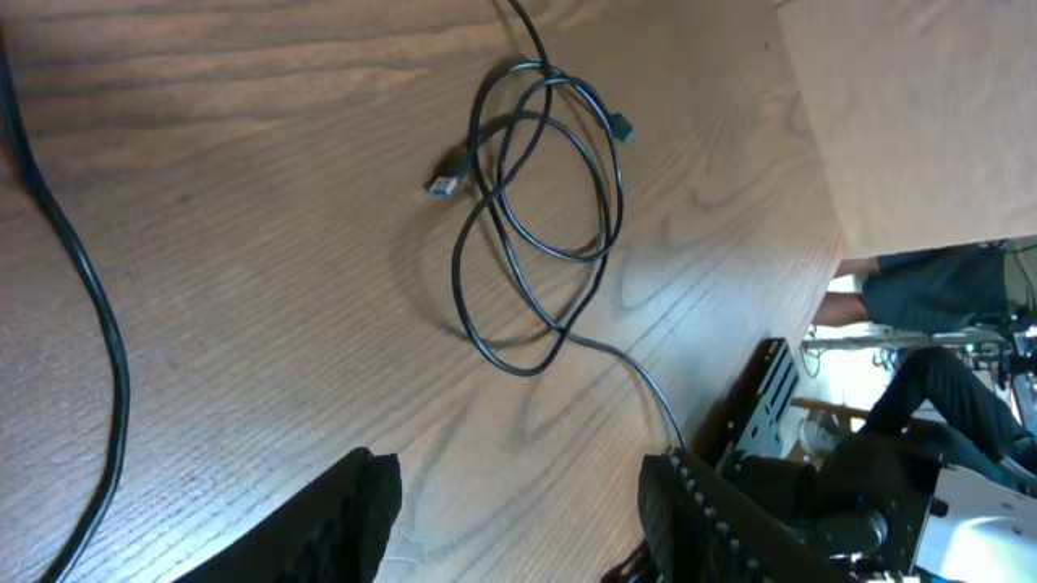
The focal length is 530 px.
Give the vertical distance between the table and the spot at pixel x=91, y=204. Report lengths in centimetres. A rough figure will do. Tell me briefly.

It's 0 centimetres up.

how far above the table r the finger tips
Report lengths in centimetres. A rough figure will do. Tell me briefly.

The drop is 19 centimetres.

